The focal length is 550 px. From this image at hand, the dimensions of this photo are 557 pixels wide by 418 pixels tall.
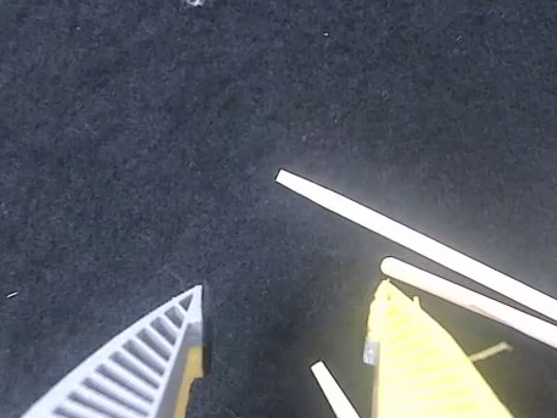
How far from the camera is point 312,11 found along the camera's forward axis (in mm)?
206

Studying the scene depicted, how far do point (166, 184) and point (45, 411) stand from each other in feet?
0.321

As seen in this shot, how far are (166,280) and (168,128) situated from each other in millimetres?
51

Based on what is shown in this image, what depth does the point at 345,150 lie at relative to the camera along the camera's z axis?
0.189 meters

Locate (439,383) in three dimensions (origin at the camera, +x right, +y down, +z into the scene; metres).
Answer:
(0.028, 0.031, 0.098)

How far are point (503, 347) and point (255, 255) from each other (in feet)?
0.269

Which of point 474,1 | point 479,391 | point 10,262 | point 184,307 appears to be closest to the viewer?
point 479,391

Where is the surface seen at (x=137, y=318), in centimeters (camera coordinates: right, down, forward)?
(-4.2, 3.2, 16.2)

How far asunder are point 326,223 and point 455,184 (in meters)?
0.047

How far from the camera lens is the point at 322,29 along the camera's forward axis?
0.670ft

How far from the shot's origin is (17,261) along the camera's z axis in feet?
0.536

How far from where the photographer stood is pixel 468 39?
210mm

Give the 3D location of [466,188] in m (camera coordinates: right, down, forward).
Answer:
(0.064, -0.007, 0.190)

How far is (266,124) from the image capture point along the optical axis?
0.619ft

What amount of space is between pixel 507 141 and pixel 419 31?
0.052m

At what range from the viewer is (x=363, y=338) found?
0.554 ft

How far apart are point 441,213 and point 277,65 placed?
76 millimetres

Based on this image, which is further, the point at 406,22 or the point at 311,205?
the point at 406,22

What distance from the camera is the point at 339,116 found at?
19.3 cm

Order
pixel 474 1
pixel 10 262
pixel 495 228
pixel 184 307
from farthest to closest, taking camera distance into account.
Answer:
1. pixel 474 1
2. pixel 495 228
3. pixel 10 262
4. pixel 184 307

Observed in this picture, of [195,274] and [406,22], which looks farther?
[406,22]

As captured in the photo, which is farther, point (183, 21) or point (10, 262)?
point (183, 21)

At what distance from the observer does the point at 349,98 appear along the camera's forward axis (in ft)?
0.644
